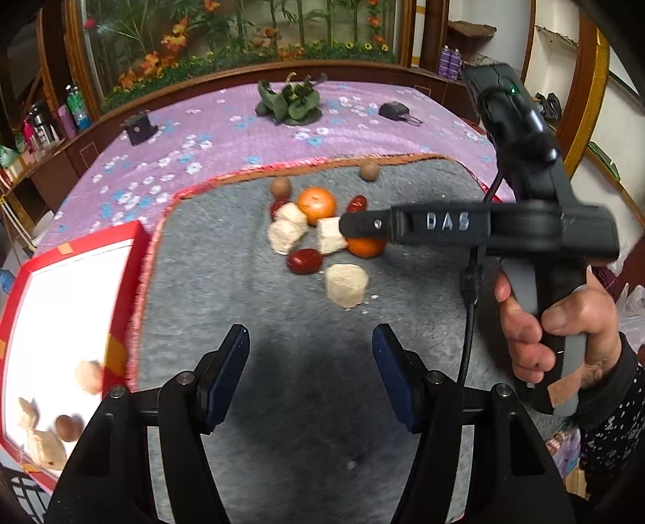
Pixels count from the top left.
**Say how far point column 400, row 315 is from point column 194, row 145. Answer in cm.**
38.9 cm

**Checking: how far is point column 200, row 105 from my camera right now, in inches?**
19.6 in

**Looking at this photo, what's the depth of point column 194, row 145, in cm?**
34.6 cm

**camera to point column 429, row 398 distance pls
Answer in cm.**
6.2 cm

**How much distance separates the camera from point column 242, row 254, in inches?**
7.9 in

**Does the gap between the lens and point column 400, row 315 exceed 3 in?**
yes

